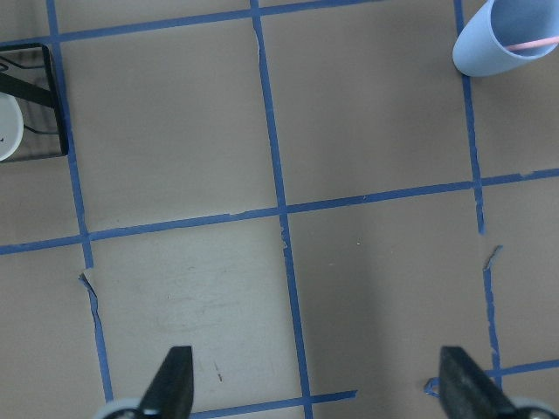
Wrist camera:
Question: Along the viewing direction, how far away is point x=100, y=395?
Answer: Point x=100, y=395 sits about 50.1 cm away.

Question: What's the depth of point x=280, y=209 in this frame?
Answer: It's 48.6 cm away.

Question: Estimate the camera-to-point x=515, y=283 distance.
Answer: Approximately 50.0 cm.

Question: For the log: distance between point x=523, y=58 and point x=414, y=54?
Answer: Roughly 12.3 cm.

